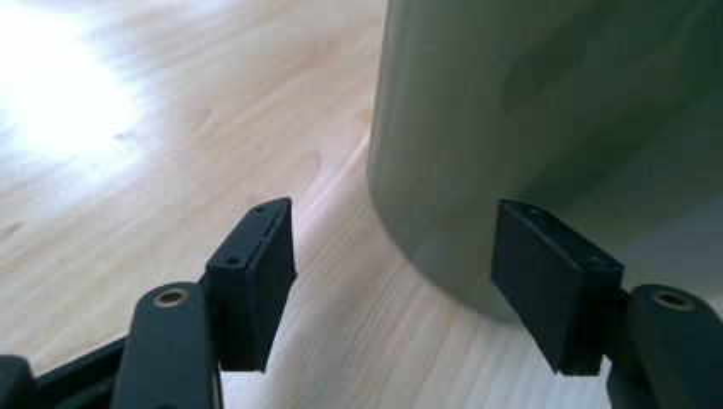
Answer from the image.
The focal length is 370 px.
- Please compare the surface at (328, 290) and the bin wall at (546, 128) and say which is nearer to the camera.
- The bin wall at (546, 128).
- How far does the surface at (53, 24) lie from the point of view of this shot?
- 22.5 cm.
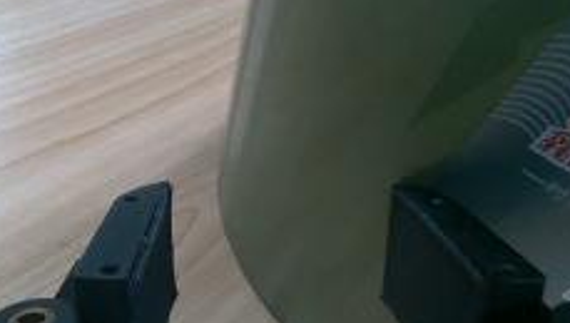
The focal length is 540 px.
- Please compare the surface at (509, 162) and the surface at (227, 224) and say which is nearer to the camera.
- The surface at (509, 162).
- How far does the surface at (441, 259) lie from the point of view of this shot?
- 8.3 cm.
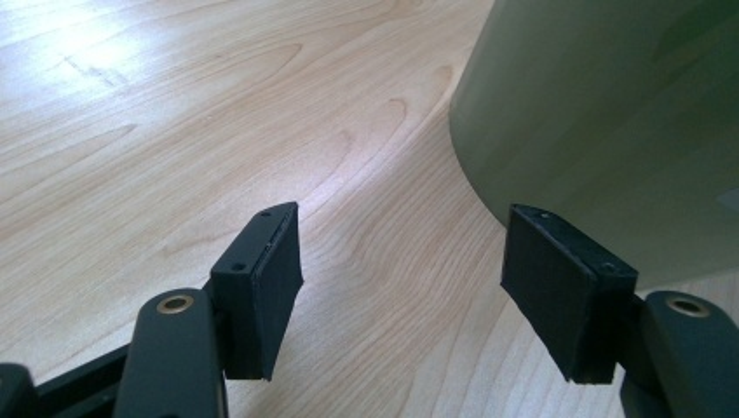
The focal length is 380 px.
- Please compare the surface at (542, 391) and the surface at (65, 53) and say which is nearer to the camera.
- The surface at (542, 391).
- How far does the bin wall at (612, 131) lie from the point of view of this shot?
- 12.3 cm.
